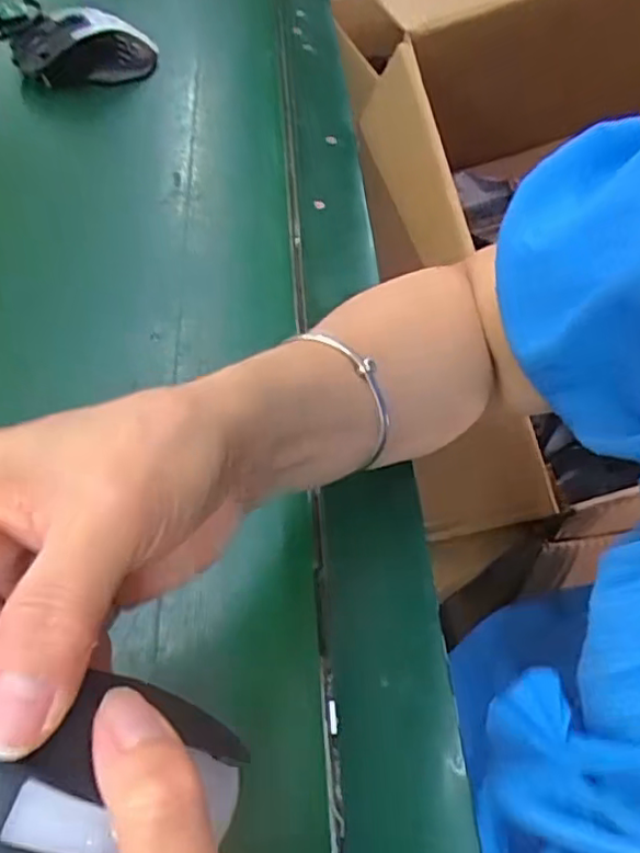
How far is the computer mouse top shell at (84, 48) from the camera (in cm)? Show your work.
Edge pixels: (12, 57), (157, 47)
Real size ~ 11.6 cm
Apparent size = sqrt((157 - 12)**2 + (57 - 47)**2) = 145 px
Focal length ~ 680 px
Distance = focal length * real size / apparent size = 680 * 11.6 / 145 = 54.4 cm
